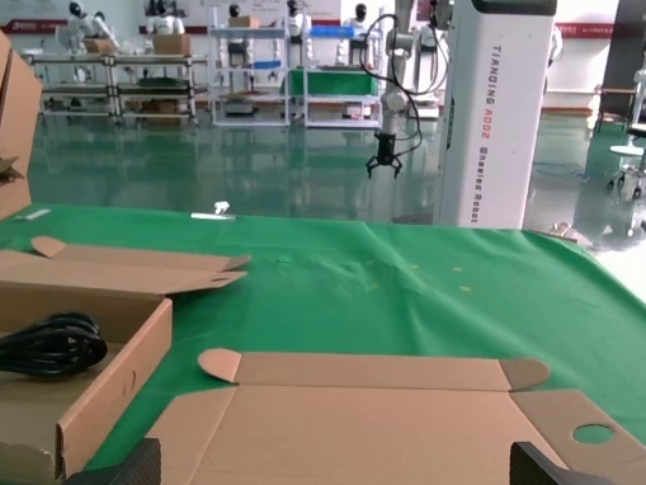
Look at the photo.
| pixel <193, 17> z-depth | 594.8 centimetres |
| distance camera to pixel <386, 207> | 343.2 centimetres |
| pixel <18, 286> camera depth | 49.0 centimetres |
